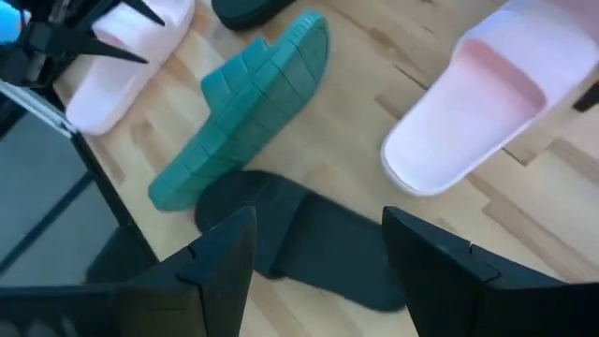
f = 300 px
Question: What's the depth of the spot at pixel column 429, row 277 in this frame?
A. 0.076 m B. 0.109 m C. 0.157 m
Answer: A. 0.076 m

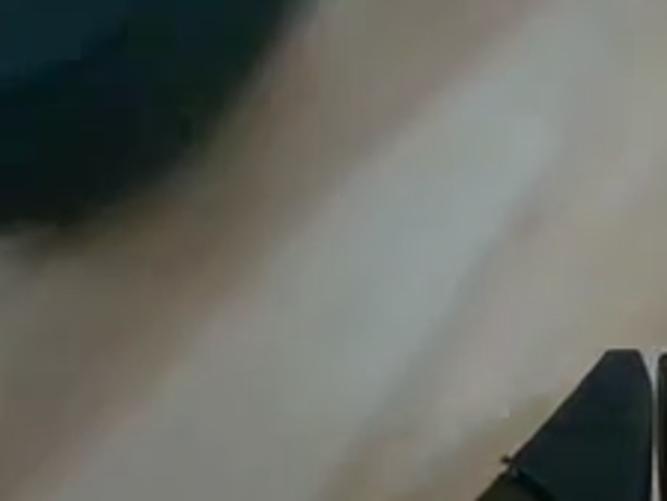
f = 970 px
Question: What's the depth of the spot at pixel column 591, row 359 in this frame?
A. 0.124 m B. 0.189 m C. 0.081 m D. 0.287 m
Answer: A. 0.124 m

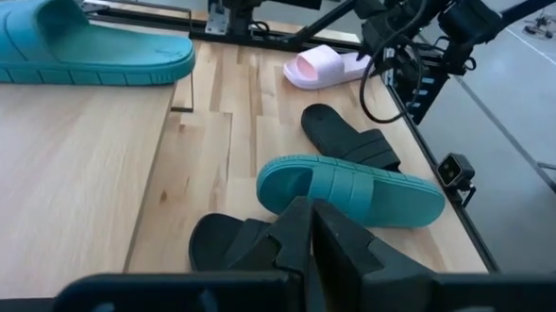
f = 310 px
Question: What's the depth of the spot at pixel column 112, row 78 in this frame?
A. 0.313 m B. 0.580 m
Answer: A. 0.313 m

